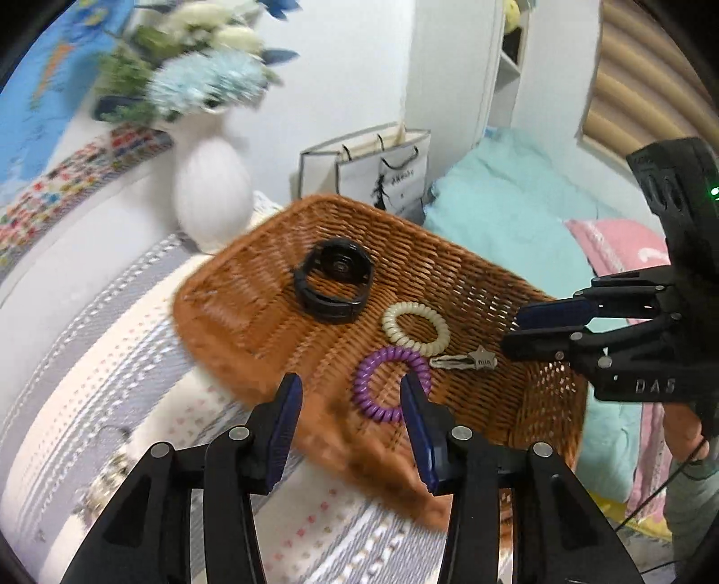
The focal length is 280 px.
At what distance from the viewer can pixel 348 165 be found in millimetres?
383

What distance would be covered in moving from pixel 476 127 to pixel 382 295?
22.86 inches

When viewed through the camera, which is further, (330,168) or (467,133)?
(467,133)

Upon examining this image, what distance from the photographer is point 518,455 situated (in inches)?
2.52

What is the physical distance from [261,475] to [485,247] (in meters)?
0.30

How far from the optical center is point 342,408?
0.587 feet

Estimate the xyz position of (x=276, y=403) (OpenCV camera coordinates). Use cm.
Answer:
(-2.9, 3.6, 9.7)

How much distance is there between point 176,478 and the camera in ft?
0.19

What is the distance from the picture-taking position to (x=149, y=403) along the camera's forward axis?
0.18 meters

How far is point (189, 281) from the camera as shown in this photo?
0.18m

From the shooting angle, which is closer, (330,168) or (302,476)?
(302,476)

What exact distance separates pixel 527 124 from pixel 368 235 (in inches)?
46.59

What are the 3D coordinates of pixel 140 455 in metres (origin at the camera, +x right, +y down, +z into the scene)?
(-0.177, 0.123, 0.154)

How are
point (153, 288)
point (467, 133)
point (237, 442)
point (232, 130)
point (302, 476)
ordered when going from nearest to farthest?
point (237, 442)
point (302, 476)
point (153, 288)
point (232, 130)
point (467, 133)

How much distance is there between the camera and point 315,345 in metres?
0.21

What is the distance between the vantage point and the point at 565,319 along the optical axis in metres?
0.14

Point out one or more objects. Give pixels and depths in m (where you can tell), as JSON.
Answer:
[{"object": "cream coil bracelet", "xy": [415, 322]}, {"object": "black watch band", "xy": [334, 286]}, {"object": "brown wicker basket", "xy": [252, 310], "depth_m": 0.231}, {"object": "striped cloth", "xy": [90, 341]}, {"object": "white vase", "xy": [211, 193], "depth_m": 0.233}, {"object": "purple coil bracelet", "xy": [390, 382]}]

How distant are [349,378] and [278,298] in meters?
0.10
